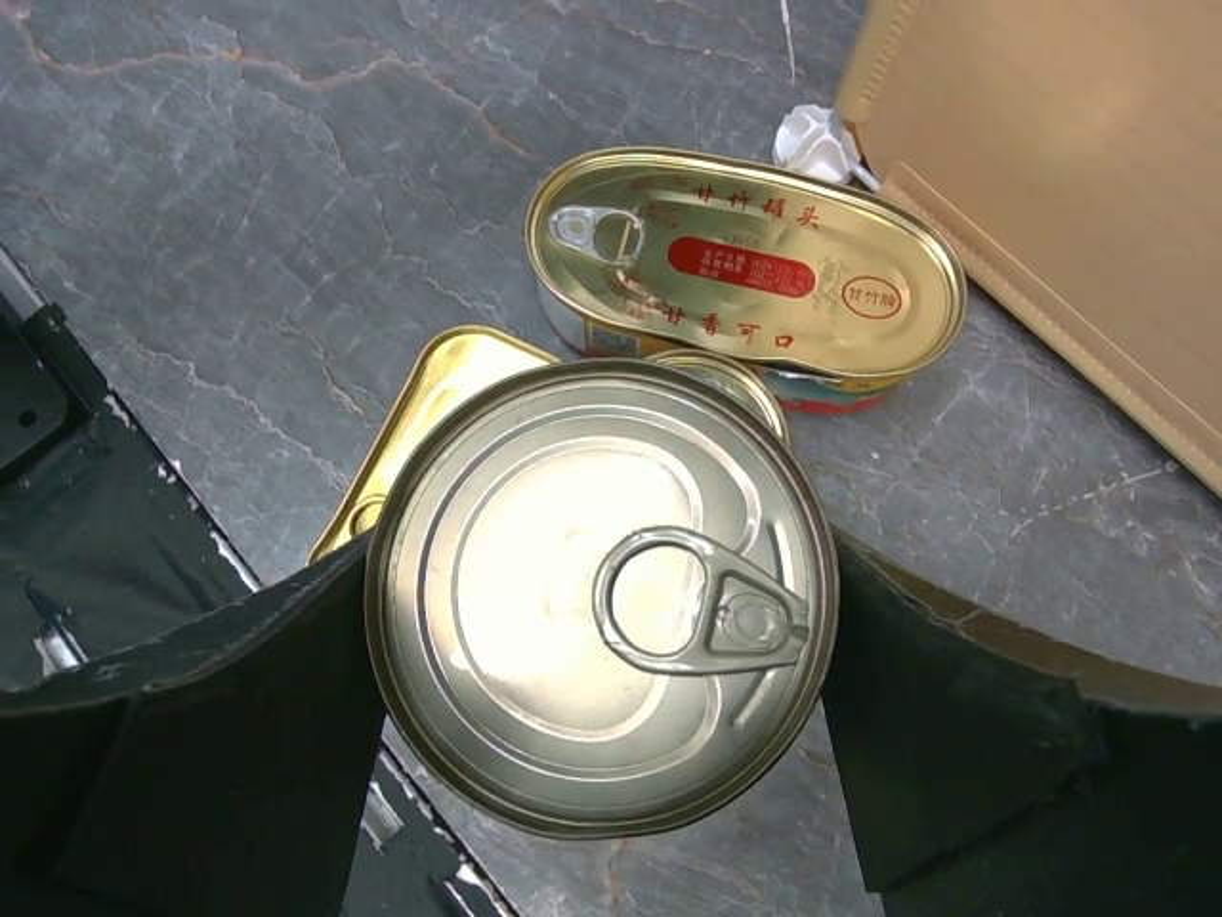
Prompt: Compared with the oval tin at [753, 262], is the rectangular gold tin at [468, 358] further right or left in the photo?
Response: left

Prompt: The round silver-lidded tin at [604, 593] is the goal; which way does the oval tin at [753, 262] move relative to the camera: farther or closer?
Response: closer

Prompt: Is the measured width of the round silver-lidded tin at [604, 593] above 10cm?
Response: No.

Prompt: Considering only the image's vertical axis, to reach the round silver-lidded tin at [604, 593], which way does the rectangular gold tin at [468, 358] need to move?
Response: down

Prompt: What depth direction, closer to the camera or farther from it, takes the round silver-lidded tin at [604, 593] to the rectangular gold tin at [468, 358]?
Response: farther

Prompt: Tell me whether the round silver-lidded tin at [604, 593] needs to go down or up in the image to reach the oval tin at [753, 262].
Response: up

